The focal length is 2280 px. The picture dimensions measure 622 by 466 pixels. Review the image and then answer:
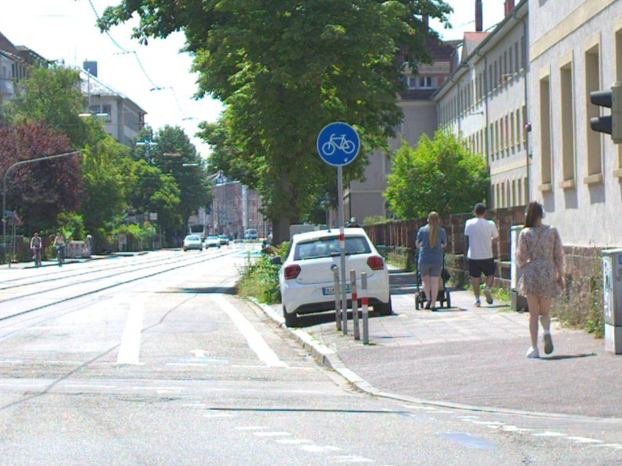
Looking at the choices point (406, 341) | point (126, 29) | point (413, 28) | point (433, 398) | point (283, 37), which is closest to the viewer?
point (433, 398)

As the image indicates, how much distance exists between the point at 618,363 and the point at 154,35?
145 ft

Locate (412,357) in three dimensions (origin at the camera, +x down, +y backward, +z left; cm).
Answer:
(145, -2666, -119)

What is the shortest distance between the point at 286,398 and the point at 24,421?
11.9ft

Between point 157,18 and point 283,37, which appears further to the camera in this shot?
point 157,18

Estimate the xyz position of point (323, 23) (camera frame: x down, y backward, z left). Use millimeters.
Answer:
(-4645, -51024, -281)

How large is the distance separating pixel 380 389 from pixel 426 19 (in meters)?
41.0

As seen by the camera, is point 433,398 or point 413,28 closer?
point 433,398

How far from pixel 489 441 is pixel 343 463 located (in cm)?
195

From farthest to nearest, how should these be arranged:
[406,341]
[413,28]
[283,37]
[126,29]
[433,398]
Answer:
[126,29] > [413,28] > [283,37] > [406,341] > [433,398]

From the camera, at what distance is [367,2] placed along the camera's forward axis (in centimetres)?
5148

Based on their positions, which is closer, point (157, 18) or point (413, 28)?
point (413, 28)

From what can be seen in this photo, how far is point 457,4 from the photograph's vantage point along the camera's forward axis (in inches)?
2461

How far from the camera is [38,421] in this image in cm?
1815

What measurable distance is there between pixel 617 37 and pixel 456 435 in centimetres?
1148

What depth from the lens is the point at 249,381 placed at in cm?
2342

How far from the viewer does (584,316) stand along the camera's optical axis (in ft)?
97.5

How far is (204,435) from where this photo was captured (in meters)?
17.0

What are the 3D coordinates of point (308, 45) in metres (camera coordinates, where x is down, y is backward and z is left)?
(-4.17, -51.12, 0.07)

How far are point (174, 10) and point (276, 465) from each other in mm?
52020

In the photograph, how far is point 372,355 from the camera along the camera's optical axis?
27.2m

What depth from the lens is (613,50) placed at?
2807cm

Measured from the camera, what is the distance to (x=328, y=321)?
3621 centimetres
